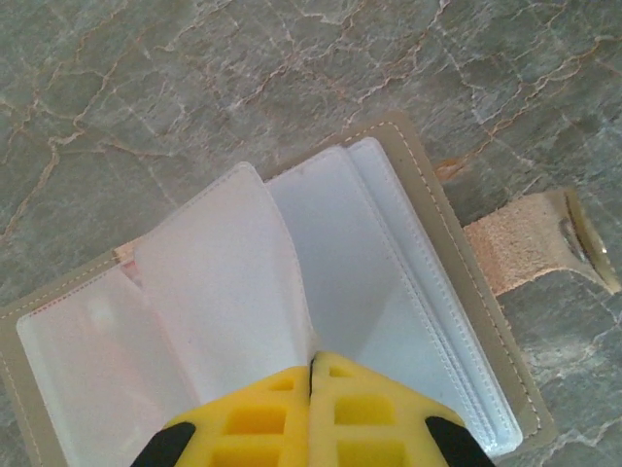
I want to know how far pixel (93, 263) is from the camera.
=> Approx. 5.1 in.
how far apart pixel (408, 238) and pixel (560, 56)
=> Approx. 2.6 in.
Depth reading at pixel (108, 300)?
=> Approx. 5.1 in.
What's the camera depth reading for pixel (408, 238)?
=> Approx. 4.3 in.
